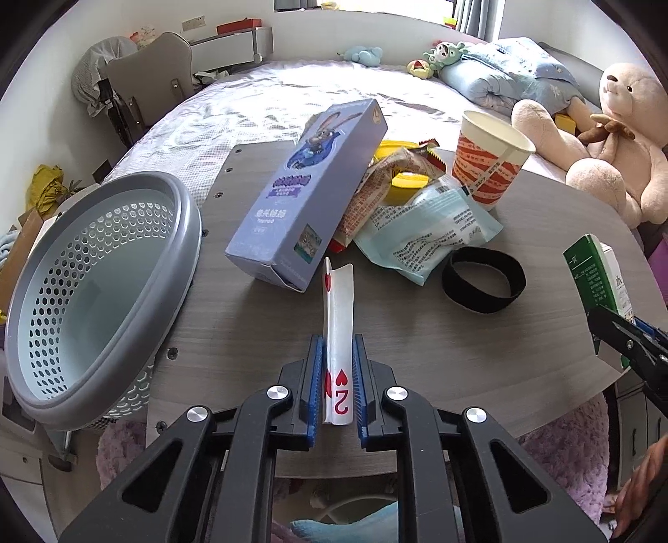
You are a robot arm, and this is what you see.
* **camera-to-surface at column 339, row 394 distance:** 106 millimetres
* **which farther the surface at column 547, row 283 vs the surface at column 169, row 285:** The surface at column 547, row 283
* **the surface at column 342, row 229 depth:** 158 millimetres
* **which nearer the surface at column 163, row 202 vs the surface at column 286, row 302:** The surface at column 286, row 302
